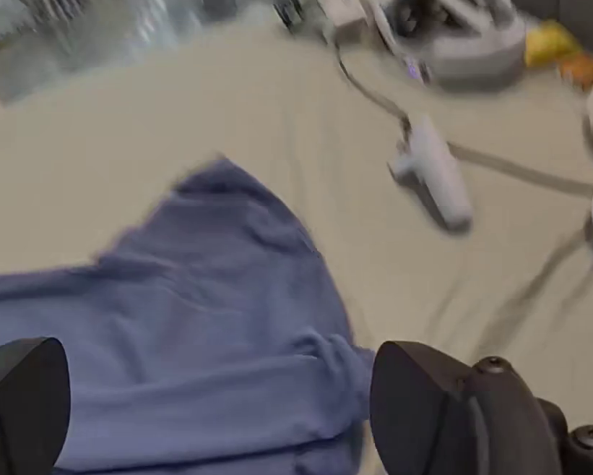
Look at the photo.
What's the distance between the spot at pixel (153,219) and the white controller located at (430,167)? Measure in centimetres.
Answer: 27.9 centimetres.
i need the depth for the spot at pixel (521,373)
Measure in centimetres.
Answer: 27.0 centimetres.
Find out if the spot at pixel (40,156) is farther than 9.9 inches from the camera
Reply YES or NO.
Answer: YES.
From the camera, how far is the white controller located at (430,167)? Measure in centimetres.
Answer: 38.8 centimetres.
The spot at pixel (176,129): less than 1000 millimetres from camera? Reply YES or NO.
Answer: YES.
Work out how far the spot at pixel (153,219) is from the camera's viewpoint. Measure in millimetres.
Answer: 392 millimetres.
